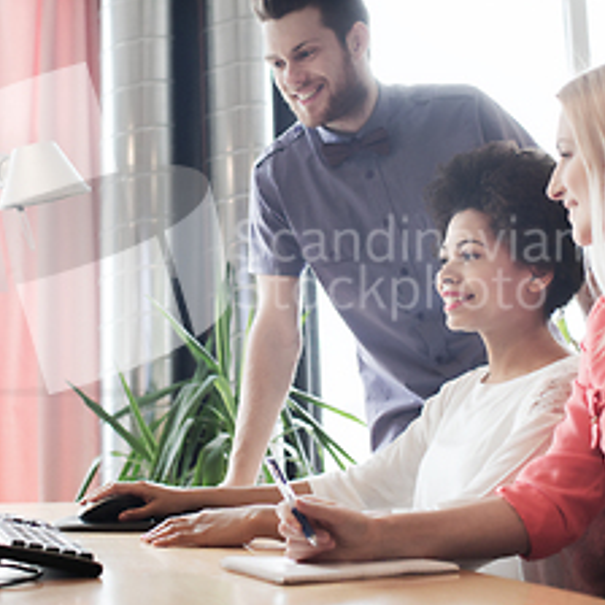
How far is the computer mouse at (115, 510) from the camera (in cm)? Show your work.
Edge pixels: (84, 522), (138, 495)
Physical span ≈ 8.5 cm
Apparent span = √((138 − 84)² + (522 − 495)²) = 60 px
Focal length ≈ 1070 px
Distance = focal length × physical span / apparent span = 1070 × 8.5 / 60 = 151.6 cm
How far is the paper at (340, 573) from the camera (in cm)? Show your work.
Edge pixels: (221, 564), (457, 571)
Physical span ≈ 21.4 cm
Apparent span = √((457 − 221)² + (571 − 564)²) = 236 px
Distance = focal length × physical span / apparent span = 1070 × 21.4 / 236 = 97.0 cm
